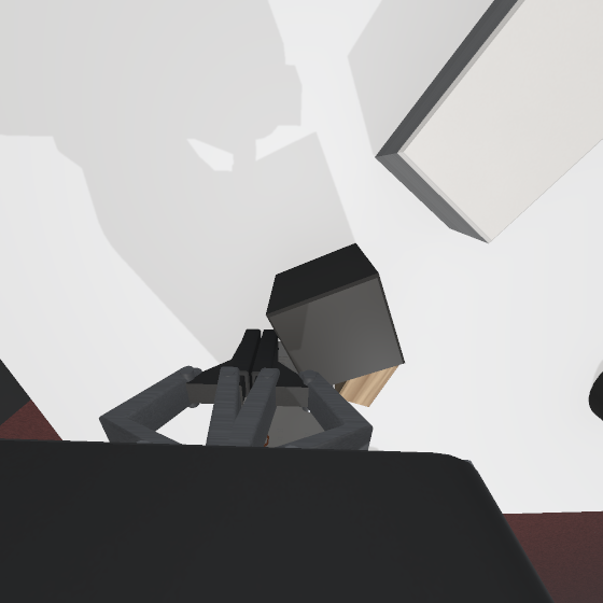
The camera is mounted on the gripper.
Q1. In this photo, does the cube at column 335, row 317 lie less than 14 centimetres from the point the shot was taken from?
a) No b) Yes
A1. b) Yes

Q2. How far back from pixel column 400, row 294 is pixel column 583, row 496 along the optical axis?
a) 6.6 centimetres b) 4.5 centimetres c) 9.9 centimetres
A2. c) 9.9 centimetres

Q3. ok so pixel column 70, row 96 and pixel column 573, row 309, which one is further away from the camera in this shot
a) pixel column 573, row 309 b) pixel column 70, row 96
A3. a) pixel column 573, row 309

Q4. Need depth of pixel column 447, row 237 from the camera.
a) 8.2 centimetres b) 12.9 centimetres
A4. b) 12.9 centimetres

Q5. What's the z-distance of pixel column 585, row 293 from the camera?
a) 4.9 centimetres b) 8.3 centimetres c) 14.3 centimetres
A5. c) 14.3 centimetres

Q6. Find the depth of pixel column 531, row 271.
a) 25.3 centimetres b) 13.7 centimetres c) 86.0 centimetres d) 46.7 centimetres
A6. b) 13.7 centimetres

